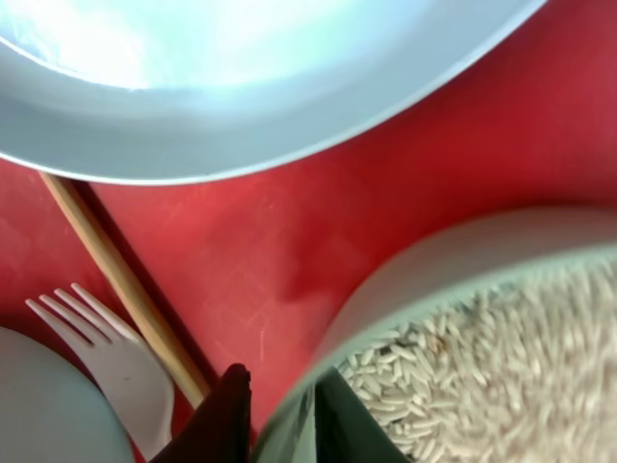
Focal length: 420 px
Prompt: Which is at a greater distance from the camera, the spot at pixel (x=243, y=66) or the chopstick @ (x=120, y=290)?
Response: chopstick @ (x=120, y=290)

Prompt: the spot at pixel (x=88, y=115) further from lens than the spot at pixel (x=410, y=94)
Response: Yes.

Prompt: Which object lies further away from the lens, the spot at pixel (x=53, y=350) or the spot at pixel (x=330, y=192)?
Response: spot at pixel (x=53, y=350)

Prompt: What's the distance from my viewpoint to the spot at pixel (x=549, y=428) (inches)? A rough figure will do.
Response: 4

